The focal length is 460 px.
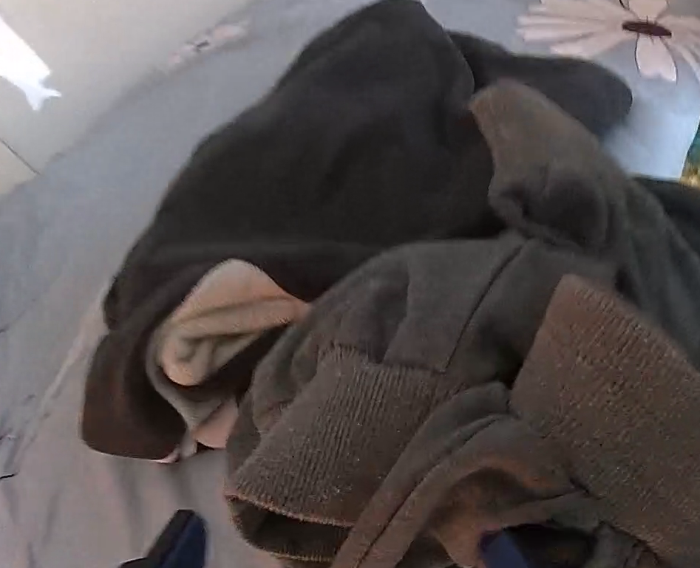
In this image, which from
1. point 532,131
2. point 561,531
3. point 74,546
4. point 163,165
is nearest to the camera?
point 561,531

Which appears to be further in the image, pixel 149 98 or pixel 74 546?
pixel 149 98

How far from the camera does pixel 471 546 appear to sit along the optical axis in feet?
0.309

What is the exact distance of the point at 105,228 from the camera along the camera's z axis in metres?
0.467

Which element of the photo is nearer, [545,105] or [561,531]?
[561,531]

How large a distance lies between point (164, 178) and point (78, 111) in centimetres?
75.5

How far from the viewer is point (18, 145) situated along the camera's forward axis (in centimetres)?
88.3

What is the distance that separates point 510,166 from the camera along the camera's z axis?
0.161 m

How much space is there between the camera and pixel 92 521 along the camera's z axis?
0.229m

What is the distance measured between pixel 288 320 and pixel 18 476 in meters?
0.283

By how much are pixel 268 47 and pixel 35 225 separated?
1.455 feet

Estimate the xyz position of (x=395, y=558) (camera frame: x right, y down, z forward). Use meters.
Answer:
(0.012, 0.067, 0.097)

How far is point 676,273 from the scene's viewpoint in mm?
176

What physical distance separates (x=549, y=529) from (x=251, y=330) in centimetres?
14.6

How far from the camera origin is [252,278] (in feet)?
0.655

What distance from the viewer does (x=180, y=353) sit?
196mm

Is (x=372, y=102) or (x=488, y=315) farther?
(x=372, y=102)

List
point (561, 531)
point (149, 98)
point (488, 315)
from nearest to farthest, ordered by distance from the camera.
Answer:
1. point (561, 531)
2. point (488, 315)
3. point (149, 98)

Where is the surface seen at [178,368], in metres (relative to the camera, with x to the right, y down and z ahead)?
(-0.078, 0.036, 0.195)

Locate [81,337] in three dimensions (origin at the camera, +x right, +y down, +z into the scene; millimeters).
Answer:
(-235, 36, 349)

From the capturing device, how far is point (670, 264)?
175 millimetres

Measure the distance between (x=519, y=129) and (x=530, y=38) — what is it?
310 mm

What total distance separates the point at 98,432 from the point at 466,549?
0.678 ft
